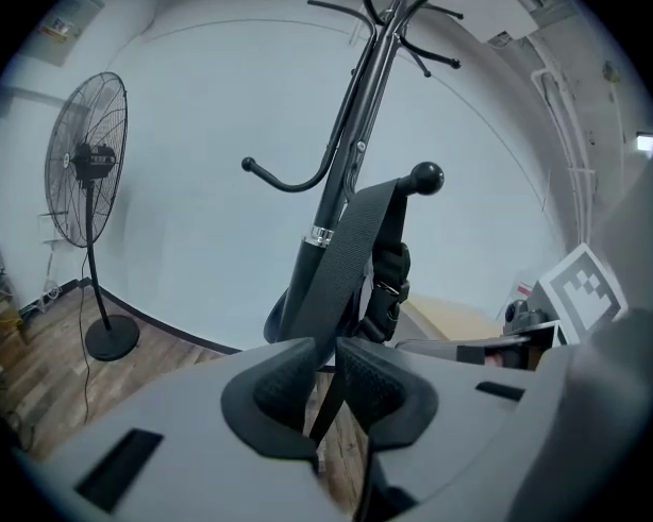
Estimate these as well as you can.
### hey which is further back, the coat rack at (x=348, y=150) or pixel (x=414, y=134)
pixel (x=414, y=134)

### hey which is further back, pixel (x=453, y=136) or pixel (x=321, y=226)
pixel (x=453, y=136)

### hey which is further back, pixel (x=252, y=324) or pixel (x=372, y=181)
pixel (x=252, y=324)

### How much distance lies between pixel (x=252, y=324) and the coat rack at (x=348, y=150), point to point?
~1.010 m

### Is pixel (x=206, y=320) less than 0.4 m away from where the picture was taken? True or false?
false

### how far pixel (x=372, y=181) from pixel (x=433, y=306)
~0.756 m

